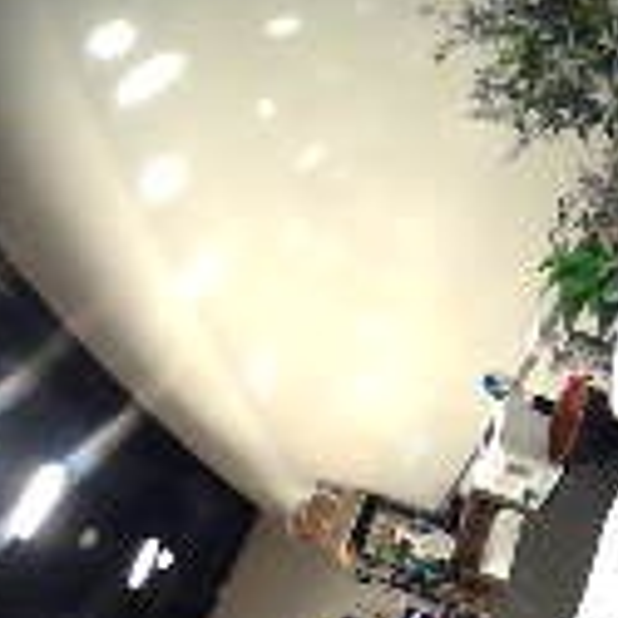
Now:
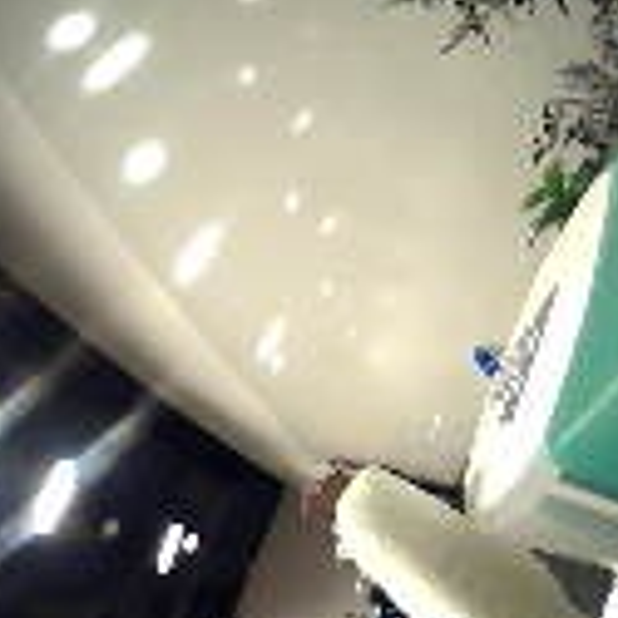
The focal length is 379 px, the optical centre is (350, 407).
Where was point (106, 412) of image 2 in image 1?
[89, 417]
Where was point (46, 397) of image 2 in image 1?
[34, 394]
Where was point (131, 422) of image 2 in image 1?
[113, 429]
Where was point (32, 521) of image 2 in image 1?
[13, 524]
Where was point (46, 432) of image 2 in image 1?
[31, 431]
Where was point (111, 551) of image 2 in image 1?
[85, 562]
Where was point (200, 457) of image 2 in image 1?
[178, 474]
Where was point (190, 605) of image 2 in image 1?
out of view
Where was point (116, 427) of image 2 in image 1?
[99, 433]
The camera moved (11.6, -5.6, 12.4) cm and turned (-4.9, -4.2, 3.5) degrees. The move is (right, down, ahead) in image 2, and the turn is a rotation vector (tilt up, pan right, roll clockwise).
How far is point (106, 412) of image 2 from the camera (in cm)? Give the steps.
Match in image 1: (89, 417)
Lens distortion: too large to triangulate
Depth by eye ≈ 338.6 cm
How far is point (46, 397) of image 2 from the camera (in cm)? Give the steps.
Match in image 1: (34, 394)
Lens distortion: too large to triangulate
Depth by eye ≈ 277.8 cm
